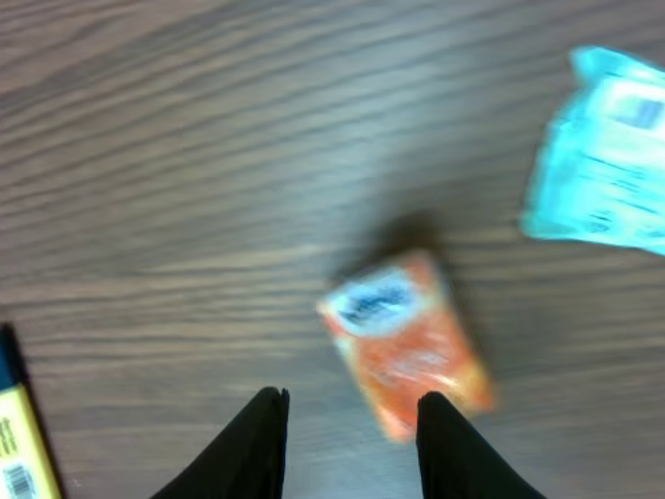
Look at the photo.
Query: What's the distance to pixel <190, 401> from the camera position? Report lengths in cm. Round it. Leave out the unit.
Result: 24
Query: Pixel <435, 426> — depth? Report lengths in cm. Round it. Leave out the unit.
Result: 8
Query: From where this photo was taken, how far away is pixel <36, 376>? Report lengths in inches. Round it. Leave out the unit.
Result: 10
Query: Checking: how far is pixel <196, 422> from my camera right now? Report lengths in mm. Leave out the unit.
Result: 244
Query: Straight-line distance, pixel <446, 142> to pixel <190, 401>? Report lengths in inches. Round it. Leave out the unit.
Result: 7
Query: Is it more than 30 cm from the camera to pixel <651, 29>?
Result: No
